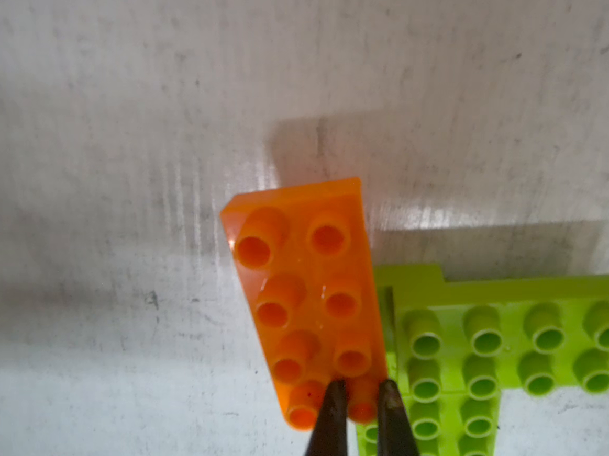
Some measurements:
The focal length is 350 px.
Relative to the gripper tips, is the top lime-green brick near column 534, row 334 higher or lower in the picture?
higher
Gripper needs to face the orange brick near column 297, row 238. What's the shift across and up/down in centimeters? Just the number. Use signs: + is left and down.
+1.5, -4.4
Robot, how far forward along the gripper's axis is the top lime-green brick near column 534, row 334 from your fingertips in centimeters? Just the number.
0.7
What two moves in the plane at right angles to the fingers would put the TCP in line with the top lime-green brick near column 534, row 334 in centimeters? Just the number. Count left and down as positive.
-4.6, -1.8
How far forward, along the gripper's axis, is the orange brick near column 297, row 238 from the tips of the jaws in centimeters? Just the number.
1.0
